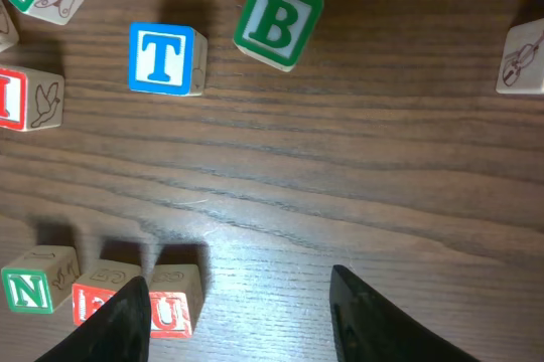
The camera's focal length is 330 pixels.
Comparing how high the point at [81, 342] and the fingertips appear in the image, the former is lower.
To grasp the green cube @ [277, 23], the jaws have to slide right.
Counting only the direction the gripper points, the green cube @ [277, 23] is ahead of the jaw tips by 0.08 m.
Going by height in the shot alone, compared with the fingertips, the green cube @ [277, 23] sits higher.
